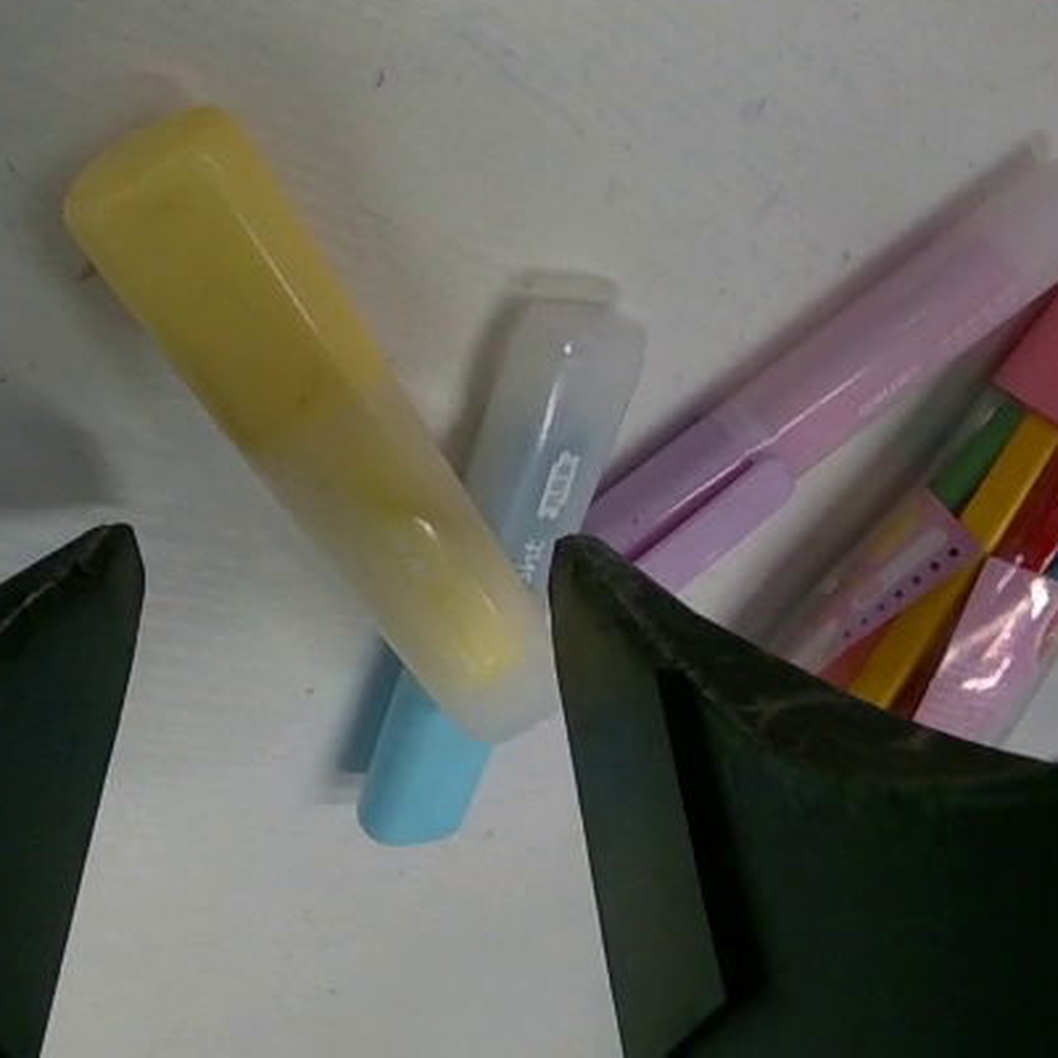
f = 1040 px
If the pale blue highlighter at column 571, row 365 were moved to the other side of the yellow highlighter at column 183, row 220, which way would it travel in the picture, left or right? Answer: Left.
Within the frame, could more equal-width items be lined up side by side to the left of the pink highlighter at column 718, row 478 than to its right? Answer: Yes.
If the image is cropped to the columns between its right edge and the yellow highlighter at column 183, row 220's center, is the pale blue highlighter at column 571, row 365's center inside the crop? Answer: Yes.
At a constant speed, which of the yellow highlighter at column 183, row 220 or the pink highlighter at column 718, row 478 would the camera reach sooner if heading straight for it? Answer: The yellow highlighter.
